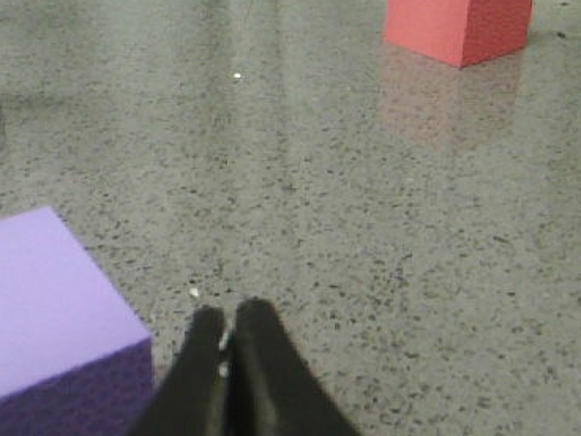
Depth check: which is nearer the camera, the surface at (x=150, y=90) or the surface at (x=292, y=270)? The surface at (x=292, y=270).
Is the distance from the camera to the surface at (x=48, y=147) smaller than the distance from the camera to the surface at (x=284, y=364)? No.
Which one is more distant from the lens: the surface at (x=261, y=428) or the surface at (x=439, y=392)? The surface at (x=439, y=392).
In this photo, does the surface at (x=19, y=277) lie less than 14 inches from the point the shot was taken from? Yes.
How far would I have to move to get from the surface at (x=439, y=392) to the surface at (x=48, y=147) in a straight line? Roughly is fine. ~8 inches.
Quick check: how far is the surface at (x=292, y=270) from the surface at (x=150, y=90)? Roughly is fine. ~7 inches.
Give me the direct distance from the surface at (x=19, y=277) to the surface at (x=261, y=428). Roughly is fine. ~4 inches.
